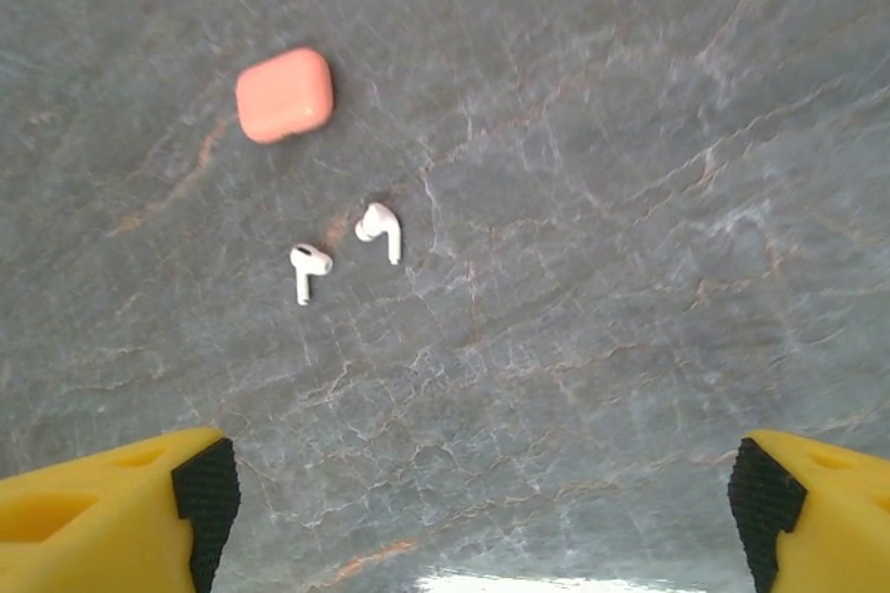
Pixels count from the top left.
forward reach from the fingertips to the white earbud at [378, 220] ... 0.205 m
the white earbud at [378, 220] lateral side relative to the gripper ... Left
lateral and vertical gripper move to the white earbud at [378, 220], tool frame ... Left: 0.054 m / down: 0.051 m
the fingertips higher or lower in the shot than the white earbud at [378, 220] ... Lower
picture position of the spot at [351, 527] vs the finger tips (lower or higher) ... Lower
